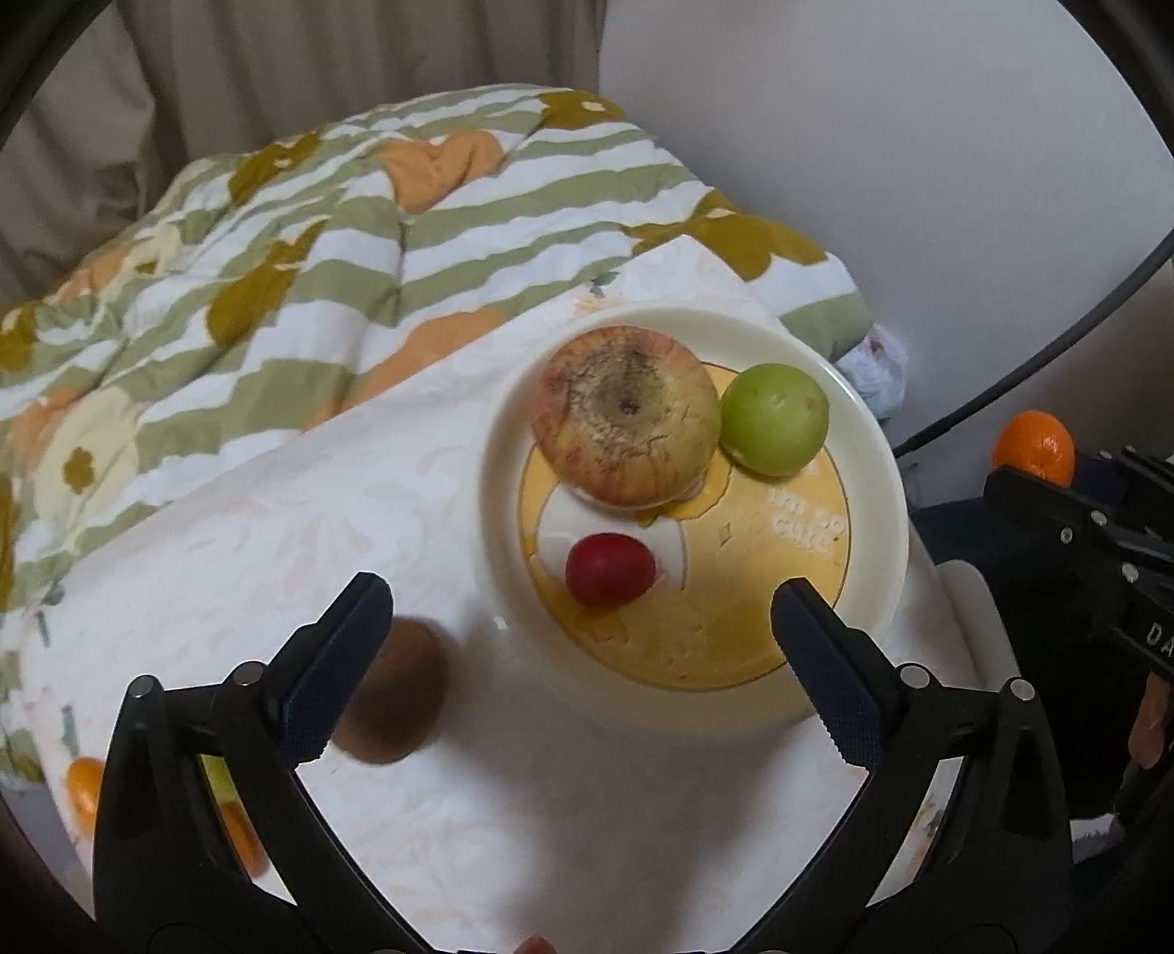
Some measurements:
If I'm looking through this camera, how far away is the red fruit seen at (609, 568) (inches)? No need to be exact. 6
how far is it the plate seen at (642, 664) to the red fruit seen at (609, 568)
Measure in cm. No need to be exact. 5
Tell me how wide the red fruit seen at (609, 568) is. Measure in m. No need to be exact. 0.04
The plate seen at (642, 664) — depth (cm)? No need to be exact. 17
